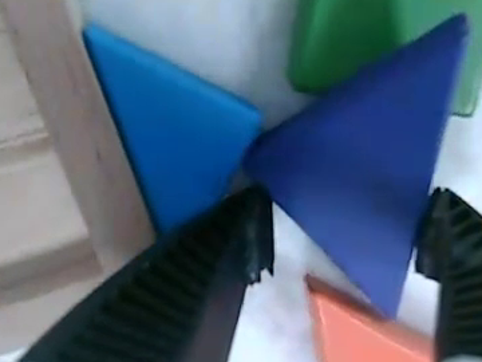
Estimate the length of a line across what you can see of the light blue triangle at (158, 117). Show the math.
Real size ≈ 2.1 cm
Edges: (119, 132), (228, 91)
Size in the image = √((228 - 119)² + (132 - 91)²) = 116 px
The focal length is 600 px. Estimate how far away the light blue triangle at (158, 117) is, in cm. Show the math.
Depth = focal length × real size / size in the image = 600 × 2.1 / 116 = 10.9 cm
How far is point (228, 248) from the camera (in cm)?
10.5
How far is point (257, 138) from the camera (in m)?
0.114
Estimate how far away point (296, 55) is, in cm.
10.8
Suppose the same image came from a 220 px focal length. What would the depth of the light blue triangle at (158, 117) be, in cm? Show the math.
Depth = focal length × real size / size in the image = 220 × 2.1 / 116 = 4.0 cm
